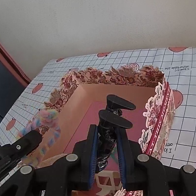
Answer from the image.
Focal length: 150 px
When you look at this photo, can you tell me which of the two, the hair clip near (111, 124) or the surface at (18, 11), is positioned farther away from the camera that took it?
The surface at (18, 11).
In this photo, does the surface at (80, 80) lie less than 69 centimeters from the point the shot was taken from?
Yes.
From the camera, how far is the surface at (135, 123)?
About 30.4 centimeters.
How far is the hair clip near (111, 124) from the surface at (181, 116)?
About 22.6 centimeters.
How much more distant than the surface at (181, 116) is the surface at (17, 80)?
About 120.6 centimeters.
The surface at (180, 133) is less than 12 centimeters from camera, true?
No.
